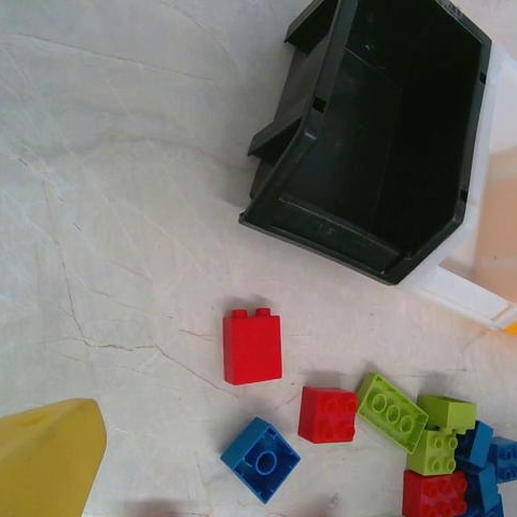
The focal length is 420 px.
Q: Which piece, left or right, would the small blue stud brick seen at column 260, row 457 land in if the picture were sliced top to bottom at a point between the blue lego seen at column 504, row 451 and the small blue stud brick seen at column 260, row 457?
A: left
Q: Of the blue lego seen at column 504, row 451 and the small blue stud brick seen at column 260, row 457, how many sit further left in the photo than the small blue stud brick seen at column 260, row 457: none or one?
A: none
